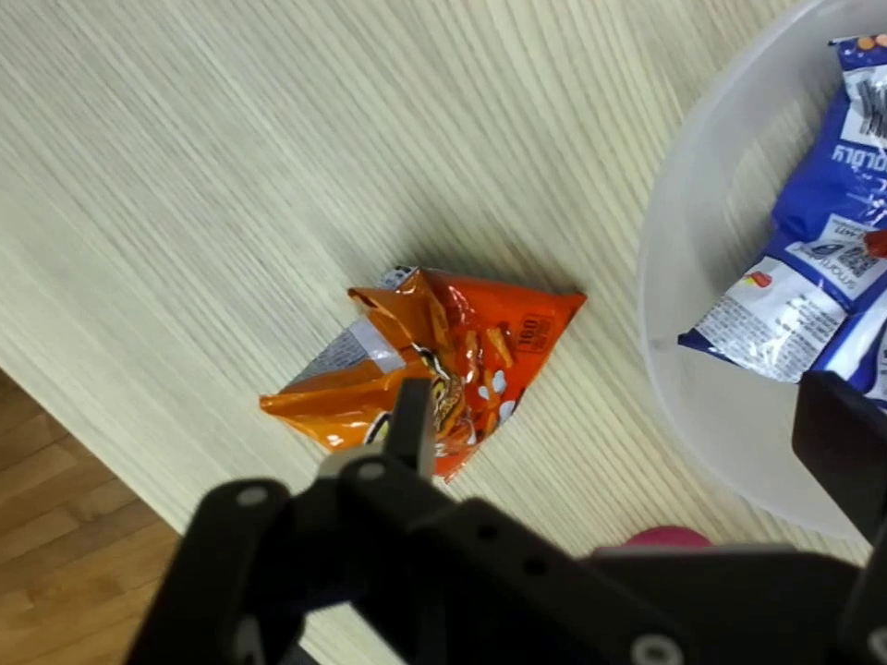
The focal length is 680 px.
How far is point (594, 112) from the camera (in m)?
0.27
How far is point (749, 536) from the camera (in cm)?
35.2
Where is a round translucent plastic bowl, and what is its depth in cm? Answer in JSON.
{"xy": [688, 249], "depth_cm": 28.9}
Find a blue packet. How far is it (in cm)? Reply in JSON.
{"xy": [870, 208], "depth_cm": 23.9}
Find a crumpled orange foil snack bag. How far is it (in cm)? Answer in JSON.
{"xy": [482, 369], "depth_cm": 26.6}
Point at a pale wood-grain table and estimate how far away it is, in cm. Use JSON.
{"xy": [169, 203], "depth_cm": 29.4}
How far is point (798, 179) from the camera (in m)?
0.26
